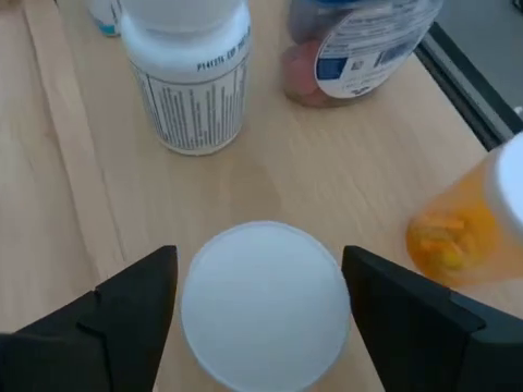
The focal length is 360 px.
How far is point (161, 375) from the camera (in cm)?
14.5
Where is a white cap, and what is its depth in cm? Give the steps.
Location: (266, 306)
Endpoints: (181, 307), (349, 307)
Apparent size = 349 - 181 = 168 px
Physical size ~ 4.4 cm
Distance = focal length * physical size / apparent size = 360 * 4.4 / 168 = 9.4 cm
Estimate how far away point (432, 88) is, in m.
0.204
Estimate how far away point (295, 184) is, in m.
0.179
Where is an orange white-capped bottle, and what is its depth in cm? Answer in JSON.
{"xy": [496, 232], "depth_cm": 11.4}
